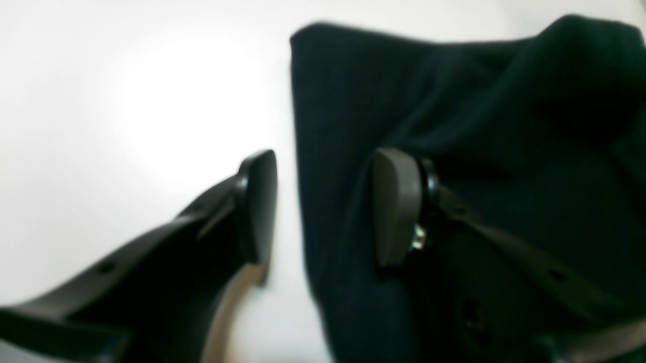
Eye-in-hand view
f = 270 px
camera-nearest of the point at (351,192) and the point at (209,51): the point at (351,192)
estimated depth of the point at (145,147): 0.123 m
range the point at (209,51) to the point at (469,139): 0.137 m
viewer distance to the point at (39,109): 0.116 m
